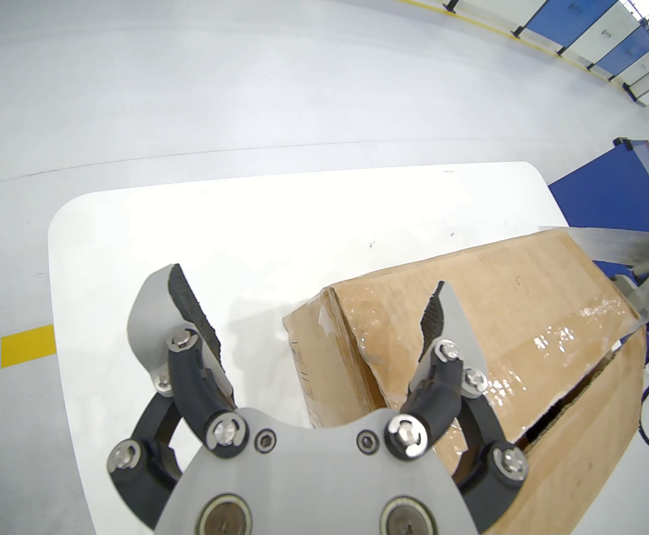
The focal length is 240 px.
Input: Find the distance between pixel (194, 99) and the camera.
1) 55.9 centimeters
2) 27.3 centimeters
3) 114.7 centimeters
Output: 3
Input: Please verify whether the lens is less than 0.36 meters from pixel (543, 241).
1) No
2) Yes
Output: 2
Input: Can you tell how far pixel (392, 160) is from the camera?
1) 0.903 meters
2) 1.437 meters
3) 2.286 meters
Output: 2
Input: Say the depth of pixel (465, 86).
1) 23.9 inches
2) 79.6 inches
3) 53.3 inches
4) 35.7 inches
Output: 2
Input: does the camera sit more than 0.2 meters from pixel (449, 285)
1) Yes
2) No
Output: 2
